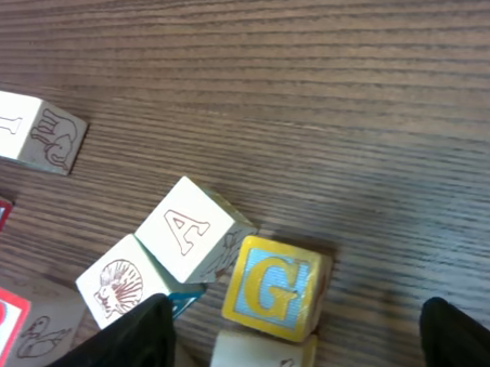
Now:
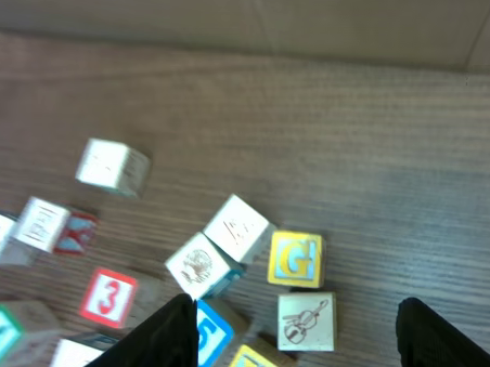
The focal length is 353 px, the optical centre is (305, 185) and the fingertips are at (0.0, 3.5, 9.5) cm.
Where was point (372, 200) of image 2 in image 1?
[404, 189]
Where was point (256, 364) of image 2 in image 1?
out of view
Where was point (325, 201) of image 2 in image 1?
[331, 188]
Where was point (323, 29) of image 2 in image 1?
out of view
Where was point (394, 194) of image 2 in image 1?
[439, 180]
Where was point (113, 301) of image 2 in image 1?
out of view
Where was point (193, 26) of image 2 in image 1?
out of view
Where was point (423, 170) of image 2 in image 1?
[486, 143]
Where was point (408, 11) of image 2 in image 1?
out of view
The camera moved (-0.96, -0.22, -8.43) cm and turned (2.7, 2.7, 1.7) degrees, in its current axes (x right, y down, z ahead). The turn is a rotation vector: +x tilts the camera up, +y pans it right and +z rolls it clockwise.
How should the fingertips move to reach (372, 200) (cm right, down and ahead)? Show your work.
In image 1: (404, 189)
Lens distortion: small
Corrected for the turn = (404, 189) rotated by (-2.7, -2.7, -1.7) degrees = (387, 203)
Parallax in x = 387 − 372 = 15 px
Pixels from centre = 387 − 305 = 82 px
Depth = (focal length × move right − pixels from centre × move ahead) ÷ parallax = (353 × (-0.96) − 82 × (-8.43)) ÷ 15 = (-338.88 − (-691.26)) ÷ 15 = 352.38 ÷ 15 = 23.5 cm
Right of the camera = (x − centre x) × depth ÷ focal length = (372 − 305) × 23.5 ÷ 353 = 4.5 cm
Down from the camera = (y − centre y) × depth ÷ focal length = (200 − 185) × 23.5 ÷ 353 = 1.0 cm
From the fingertips = (right, down, depth) − fingertips = (4.5, 1.0, 23.5) − (0.0, 3.5, 9.5) = (4.5, -2.5, 14.0) cm
Is that point where the fingertips would close? no
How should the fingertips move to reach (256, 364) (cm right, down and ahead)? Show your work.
In image 1: out of view, so can't triangulate
Depth by eye ≈ 19.0 cm
Right of the camera = (x − centre x) × depth ÷ focal length = (256 − 305) × 19.0 ÷ 353 = -2.6 cm
Down from the camera = (y − centre y) × depth ÷ focal length = (364 − 185) × 19.0 ÷ 353 = 9.6 cm
From the fingertips = (right, down, depth) − fingertips = (-2.6, 9.6, 19.0) − (0.0, 3.5, 9.5) = (-2.6, 6.1, 9.5) cm
Is that point where the fingertips would close? no
